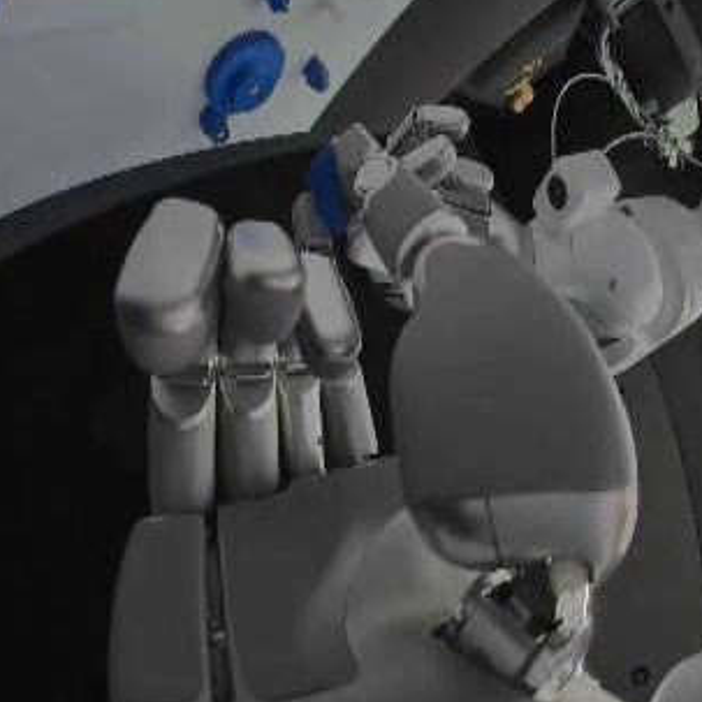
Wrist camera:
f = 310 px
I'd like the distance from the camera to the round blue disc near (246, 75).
The round blue disc near (246, 75) sits about 16.5 cm away.

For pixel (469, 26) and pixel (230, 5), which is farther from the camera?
Pixel (469, 26) is further.

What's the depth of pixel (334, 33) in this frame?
19.8 cm.

